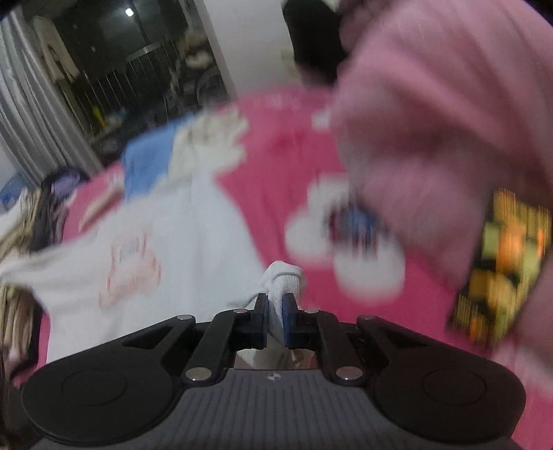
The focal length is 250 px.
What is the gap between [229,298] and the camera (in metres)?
0.32

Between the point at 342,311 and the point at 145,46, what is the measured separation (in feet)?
11.48

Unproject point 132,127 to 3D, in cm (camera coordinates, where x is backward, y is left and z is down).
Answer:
(-247.1, 169.1, -130.2)

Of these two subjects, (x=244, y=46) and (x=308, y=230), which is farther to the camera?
(x=244, y=46)

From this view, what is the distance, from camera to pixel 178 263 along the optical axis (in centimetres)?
38.5

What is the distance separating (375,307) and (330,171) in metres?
0.28

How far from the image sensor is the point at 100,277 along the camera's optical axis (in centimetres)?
41.3

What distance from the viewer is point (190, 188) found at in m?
0.53

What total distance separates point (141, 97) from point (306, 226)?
10.618 ft

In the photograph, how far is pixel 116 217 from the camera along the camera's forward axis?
54.5cm

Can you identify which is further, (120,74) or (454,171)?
(120,74)

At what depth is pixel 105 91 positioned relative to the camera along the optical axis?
2214mm

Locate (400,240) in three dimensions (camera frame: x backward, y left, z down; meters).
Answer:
(-0.291, -0.155, 0.003)

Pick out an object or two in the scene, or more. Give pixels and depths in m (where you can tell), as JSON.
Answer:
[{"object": "sweatshirt", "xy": [172, 242], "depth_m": 0.423}, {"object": "white ribbed cuff", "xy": [284, 280]}]

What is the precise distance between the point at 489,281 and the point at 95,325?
1.781ft

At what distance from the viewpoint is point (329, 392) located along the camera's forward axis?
0.166 ft

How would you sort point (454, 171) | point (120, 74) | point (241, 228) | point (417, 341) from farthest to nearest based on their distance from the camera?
point (120, 74)
point (241, 228)
point (454, 171)
point (417, 341)

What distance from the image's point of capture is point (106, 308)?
35.6 cm
